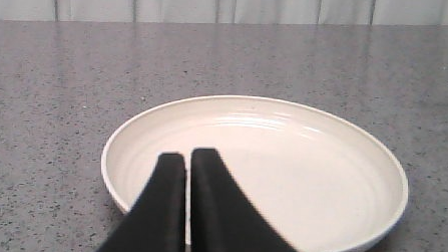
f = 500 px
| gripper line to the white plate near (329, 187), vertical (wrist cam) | Down: 13 centimeters |
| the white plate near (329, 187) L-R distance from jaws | Right: 10 centimeters |
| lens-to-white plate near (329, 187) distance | 34 centimeters |
